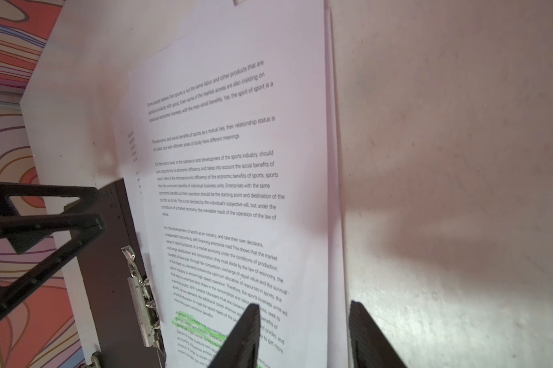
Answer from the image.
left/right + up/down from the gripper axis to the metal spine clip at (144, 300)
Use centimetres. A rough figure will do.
left 17 cm, down 12 cm
